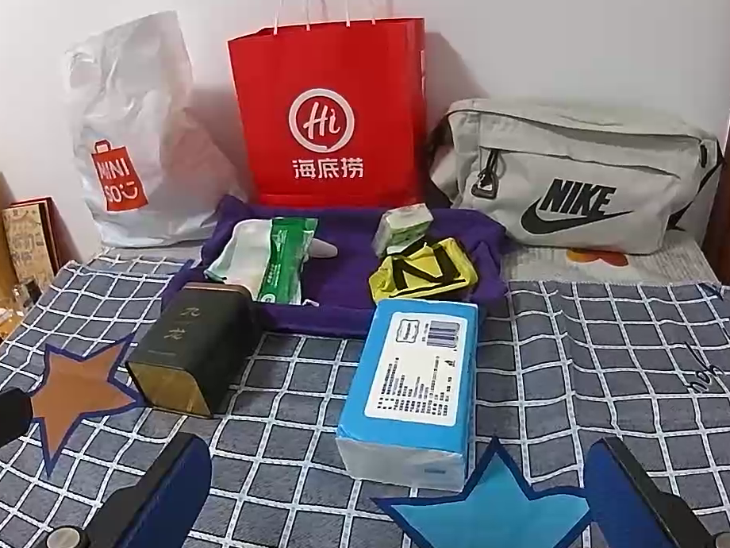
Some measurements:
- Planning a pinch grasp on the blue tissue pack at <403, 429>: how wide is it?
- 91 mm wide.
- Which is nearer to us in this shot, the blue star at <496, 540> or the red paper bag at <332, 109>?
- Pretty sure it's the blue star.
